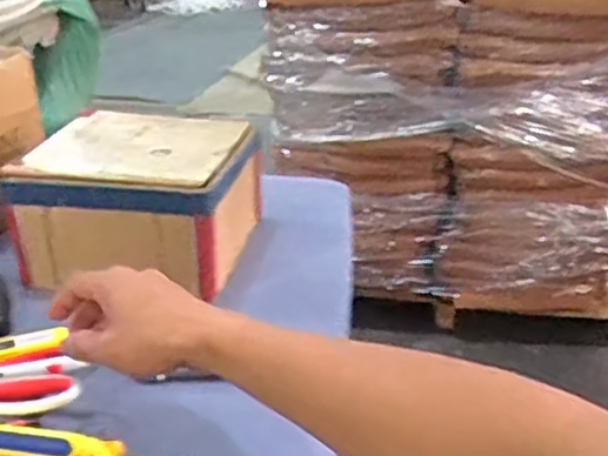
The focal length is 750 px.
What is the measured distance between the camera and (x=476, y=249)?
190.3 cm

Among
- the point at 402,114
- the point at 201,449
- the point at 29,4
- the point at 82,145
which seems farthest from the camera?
the point at 29,4

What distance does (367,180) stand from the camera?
1929 mm

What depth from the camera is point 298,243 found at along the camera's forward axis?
0.903 metres

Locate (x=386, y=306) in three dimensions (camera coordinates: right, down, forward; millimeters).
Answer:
(225, 214, 2056)

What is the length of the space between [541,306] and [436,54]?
71.2 cm

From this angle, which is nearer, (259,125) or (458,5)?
(458,5)

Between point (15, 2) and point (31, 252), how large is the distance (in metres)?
2.165

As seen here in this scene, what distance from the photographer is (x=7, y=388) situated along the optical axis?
1.947ft

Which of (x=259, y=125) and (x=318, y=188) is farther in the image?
(x=259, y=125)

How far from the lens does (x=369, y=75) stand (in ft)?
6.004

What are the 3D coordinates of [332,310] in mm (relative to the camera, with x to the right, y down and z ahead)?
(31, 92, 837)

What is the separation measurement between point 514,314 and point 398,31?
0.812 m

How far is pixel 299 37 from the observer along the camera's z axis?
176.9cm

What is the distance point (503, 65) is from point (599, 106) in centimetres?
26.1

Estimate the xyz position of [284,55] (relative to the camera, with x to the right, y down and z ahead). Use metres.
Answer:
(-0.048, -0.414, 1.808)

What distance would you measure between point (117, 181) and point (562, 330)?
5.175ft

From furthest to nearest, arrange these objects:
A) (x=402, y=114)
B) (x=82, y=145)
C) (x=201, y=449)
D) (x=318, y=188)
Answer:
(x=402, y=114) → (x=318, y=188) → (x=82, y=145) → (x=201, y=449)

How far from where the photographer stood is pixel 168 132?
2.768ft

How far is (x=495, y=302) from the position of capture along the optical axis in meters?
1.981

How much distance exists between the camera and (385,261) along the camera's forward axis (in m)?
1.978

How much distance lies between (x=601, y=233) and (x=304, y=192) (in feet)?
3.683

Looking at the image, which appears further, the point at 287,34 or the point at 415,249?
the point at 415,249
